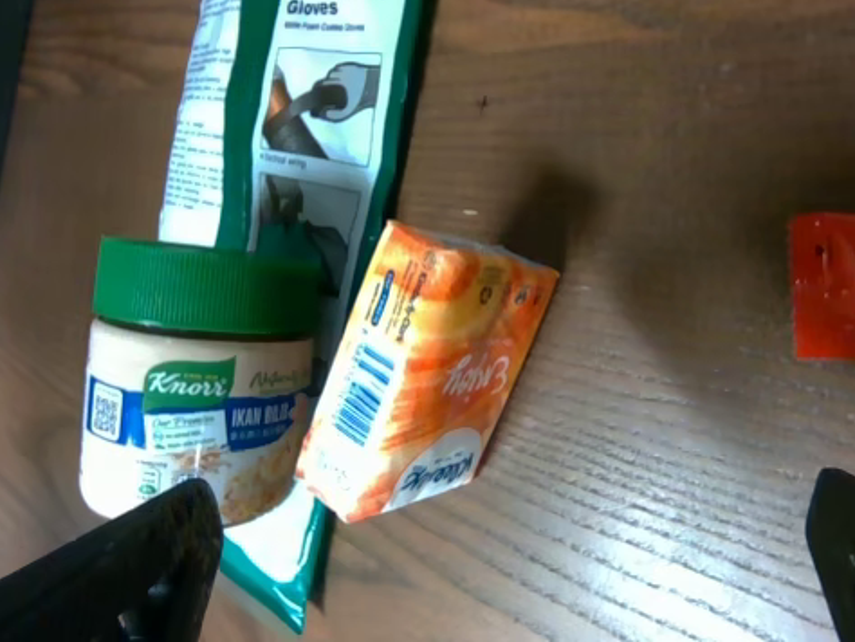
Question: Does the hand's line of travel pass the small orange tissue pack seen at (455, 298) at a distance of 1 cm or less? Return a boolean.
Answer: False

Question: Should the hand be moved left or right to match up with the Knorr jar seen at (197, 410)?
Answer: Easy: left.

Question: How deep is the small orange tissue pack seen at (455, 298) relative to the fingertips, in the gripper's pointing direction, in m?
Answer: Roughly 0.054 m.

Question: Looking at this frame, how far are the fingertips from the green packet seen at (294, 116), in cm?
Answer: About 17.9 cm.

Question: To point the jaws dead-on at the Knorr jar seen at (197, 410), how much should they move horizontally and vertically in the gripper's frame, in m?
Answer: Move the gripper 0.088 m to the left and 0.024 m down.

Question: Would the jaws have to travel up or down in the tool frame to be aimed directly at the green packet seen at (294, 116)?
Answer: Shift up.

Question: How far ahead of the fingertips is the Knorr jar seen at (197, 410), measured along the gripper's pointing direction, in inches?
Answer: Still 2.7 in.

